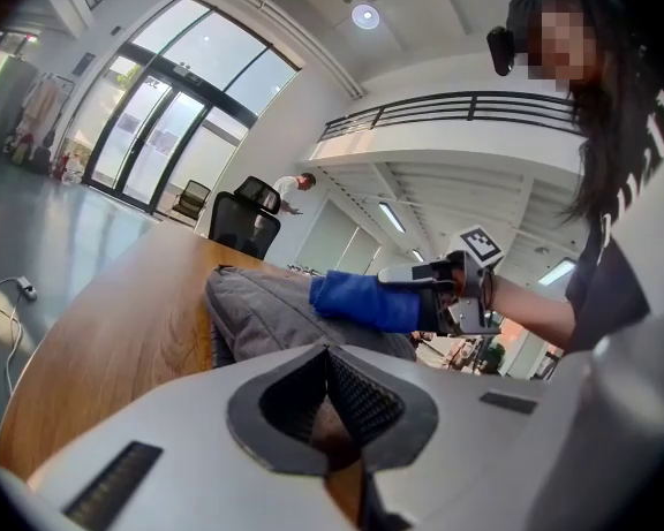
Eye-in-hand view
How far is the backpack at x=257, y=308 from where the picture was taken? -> ~0.209 m.
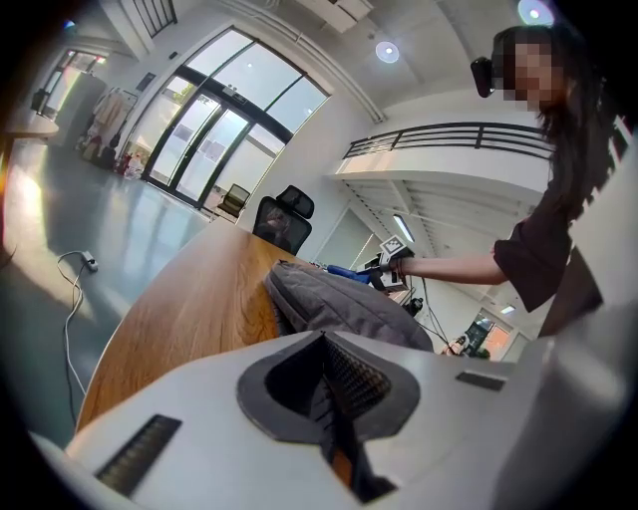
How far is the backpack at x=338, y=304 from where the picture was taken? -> ~0.224 m.
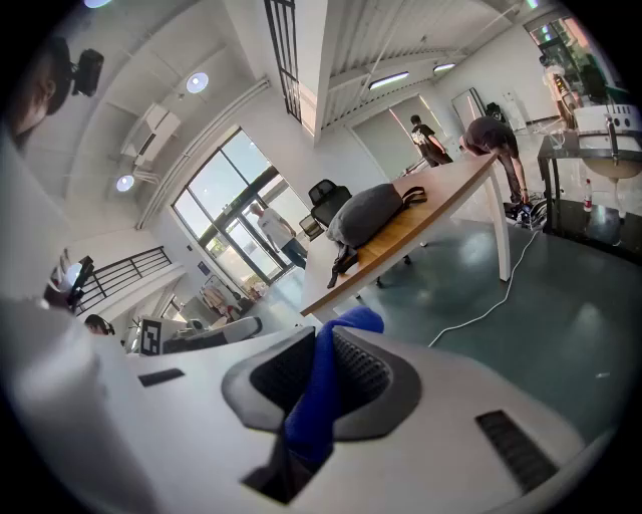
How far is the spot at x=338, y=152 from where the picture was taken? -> ~3.712 m.
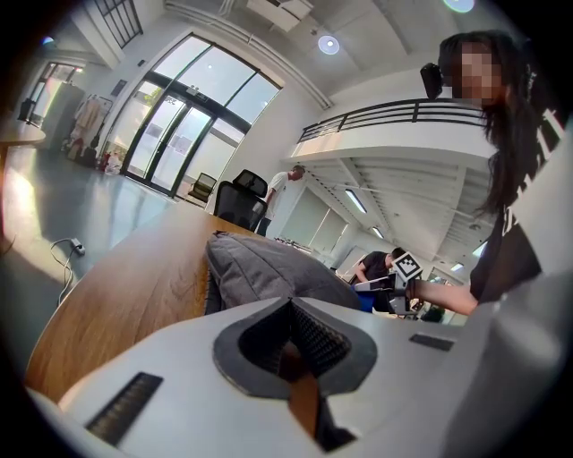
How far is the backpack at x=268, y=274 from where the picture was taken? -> ~0.199 m.
